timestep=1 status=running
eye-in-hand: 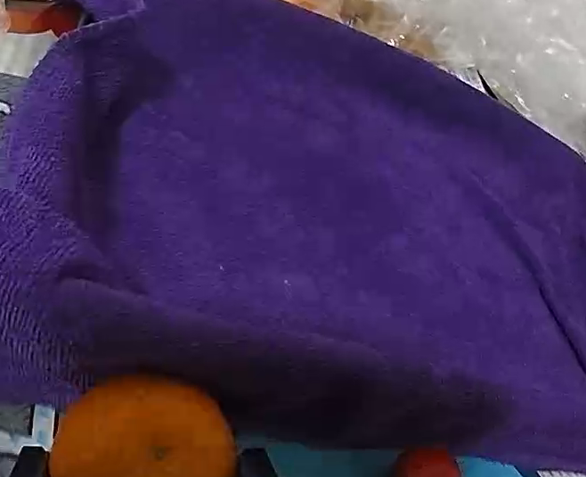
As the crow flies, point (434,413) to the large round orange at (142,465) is 8.7 cm.
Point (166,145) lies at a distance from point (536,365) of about 18.0 cm.
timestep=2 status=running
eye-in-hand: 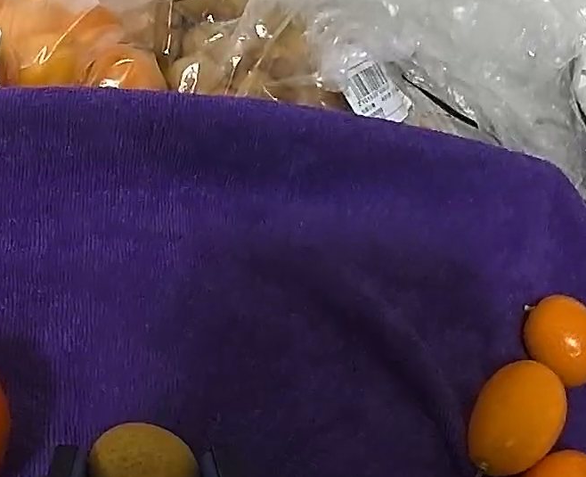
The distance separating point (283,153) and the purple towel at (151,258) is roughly 5.8 cm.
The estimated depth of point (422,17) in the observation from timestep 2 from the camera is 25.8 cm.
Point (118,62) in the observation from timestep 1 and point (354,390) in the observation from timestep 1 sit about 13.5 cm from each other.
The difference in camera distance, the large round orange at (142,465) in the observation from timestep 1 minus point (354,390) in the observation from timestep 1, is -4.0 cm.
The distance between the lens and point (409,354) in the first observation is 18.6 cm.
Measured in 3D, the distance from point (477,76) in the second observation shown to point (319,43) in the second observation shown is 12.3 cm.
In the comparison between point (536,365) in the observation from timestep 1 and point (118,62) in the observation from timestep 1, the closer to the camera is point (118,62) in the observation from timestep 1.
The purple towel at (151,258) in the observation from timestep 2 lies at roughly 16.5 cm from the camera.
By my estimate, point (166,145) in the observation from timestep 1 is 19.6 cm from the camera.
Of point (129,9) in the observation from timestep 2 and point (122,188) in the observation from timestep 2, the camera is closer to point (122,188) in the observation from timestep 2.
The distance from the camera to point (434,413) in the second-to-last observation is 14.6 cm.
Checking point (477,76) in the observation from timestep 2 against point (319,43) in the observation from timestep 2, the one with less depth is point (319,43) in the observation from timestep 2.
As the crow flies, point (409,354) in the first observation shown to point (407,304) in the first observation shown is 2.3 cm.
